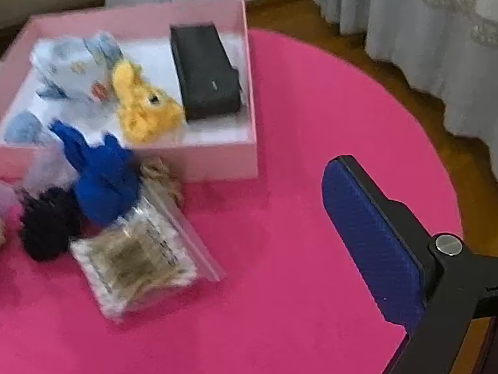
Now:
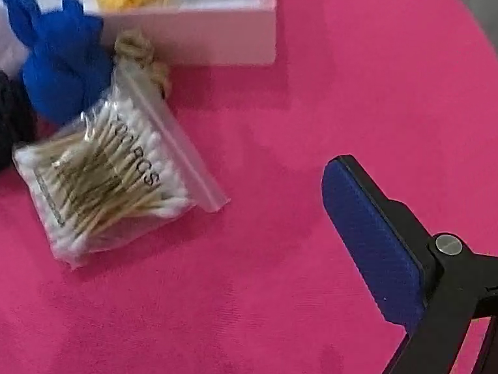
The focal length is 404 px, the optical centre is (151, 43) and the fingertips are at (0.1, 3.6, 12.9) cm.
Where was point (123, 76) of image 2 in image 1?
[148, 190]
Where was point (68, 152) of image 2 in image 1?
[113, 244]
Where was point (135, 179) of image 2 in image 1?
[161, 261]
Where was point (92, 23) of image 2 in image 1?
[126, 155]
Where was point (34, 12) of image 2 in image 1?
[84, 147]
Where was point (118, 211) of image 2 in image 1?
[149, 282]
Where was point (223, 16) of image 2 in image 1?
[219, 148]
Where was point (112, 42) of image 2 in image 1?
[139, 166]
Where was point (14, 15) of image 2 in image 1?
[68, 147]
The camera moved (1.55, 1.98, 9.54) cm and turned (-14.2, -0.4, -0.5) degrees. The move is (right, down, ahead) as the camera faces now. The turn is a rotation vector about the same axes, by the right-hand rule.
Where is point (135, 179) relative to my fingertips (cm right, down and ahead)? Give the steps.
Match in image 1: (161, 261)
Lens distortion: too large to triangulate
Depth ≈ 19.0 cm
Right of the camera ≈ -0.8 cm
Down from the camera ≈ 6.7 cm
From the fingertips = (right, down, depth) − fingertips = (-0.8, 6.7, 19.0) − (0.1, 3.6, 12.9) = (-0.9, 3.1, 6.1) cm
Between the fingers? no
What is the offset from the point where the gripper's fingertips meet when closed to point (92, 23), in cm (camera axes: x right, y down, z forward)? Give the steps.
Match in image 1: (126, 155)
Lens distortion: small
Without the rotation = (126, 155) rotated by (14.2, 0.4, 0.5) degrees = (129, 52)
Disparity in x = 129 − 92 = 37 px
Pixels from centre = 129 − 151 = -22 px
Depth = (focal length × move right − pixels from centre × move ahead) ÷ disparity = (404 × 1.55 − (-22) × 9.54) ÷ 37 = (626.2 − (-209.88)) ÷ 37 = 836.08 ÷ 37 = 22.6 cm
Right of the camera = (x − centre x) × depth ÷ focal length = (92 − 151) × 22.6 ÷ 404 = -3.3 cm
Down from the camera = (y − centre y) × depth ÷ focal length = (23 − 43) × 22.6 ÷ 404 = -1.1 cm
From the fingertips = (right, down, depth) − fingertips = (-3.3, -1.1, 22.6) − (0.1, 3.6, 12.9) = (-3.4, -4.7, 9.7) cm
Between the fingers? no
